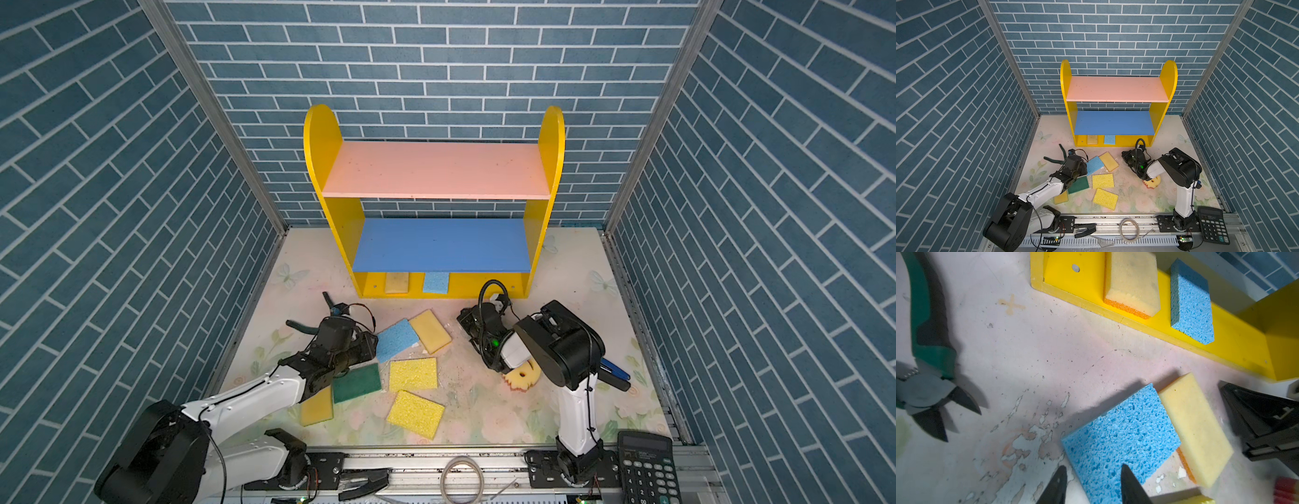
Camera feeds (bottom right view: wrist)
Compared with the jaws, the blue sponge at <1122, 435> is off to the right.
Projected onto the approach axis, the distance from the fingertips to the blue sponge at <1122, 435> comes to 4 cm.
